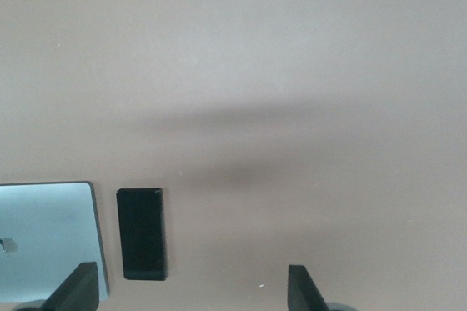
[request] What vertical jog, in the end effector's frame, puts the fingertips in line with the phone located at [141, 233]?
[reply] 0.109 meters down
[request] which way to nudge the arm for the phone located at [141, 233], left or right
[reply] left
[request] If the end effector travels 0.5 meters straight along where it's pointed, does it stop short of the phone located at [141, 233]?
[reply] no
